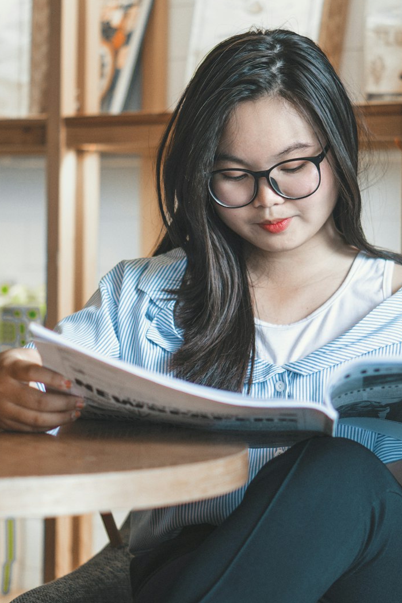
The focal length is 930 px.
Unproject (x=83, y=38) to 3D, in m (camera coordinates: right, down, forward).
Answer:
(-0.28, -0.62, 2.19)

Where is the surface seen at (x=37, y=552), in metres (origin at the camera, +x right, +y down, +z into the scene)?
(-0.43, 0.66, 2.48)

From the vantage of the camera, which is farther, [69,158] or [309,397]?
[69,158]

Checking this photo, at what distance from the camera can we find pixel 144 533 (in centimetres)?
124

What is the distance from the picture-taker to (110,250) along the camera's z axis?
2.37 metres

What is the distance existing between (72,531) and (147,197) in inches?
33.1

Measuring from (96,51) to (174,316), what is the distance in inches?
44.4

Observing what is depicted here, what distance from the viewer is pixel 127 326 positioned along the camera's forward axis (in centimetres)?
129

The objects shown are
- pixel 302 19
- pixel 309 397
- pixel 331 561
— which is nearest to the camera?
pixel 331 561

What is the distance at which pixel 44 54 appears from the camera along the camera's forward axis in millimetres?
2269

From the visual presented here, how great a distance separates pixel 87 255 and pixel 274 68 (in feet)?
3.53

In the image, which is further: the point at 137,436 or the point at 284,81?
the point at 284,81

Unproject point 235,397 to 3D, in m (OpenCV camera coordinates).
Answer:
(0.03, 0.08, 0.79)

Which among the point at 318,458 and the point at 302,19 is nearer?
the point at 318,458

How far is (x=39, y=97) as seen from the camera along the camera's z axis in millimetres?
2269

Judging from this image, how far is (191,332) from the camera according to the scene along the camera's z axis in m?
1.27

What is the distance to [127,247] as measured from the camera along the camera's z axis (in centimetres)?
237

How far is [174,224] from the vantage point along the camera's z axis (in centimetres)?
138

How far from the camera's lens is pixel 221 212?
127cm

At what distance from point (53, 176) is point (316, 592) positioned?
4.92 feet

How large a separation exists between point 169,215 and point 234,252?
111 mm

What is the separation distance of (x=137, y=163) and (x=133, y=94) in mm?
177

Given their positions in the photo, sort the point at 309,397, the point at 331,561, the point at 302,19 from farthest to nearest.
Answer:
the point at 302,19 > the point at 309,397 > the point at 331,561
